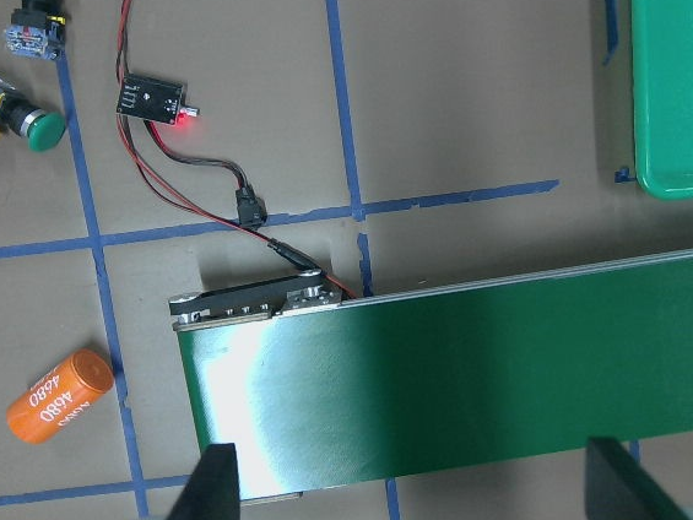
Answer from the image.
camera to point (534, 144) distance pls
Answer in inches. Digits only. 20.0
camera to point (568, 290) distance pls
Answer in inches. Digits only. 17.9
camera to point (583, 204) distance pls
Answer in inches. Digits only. 20.3
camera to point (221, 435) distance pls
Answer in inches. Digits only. 18.7
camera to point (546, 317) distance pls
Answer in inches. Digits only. 18.1
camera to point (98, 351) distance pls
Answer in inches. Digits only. 21.3
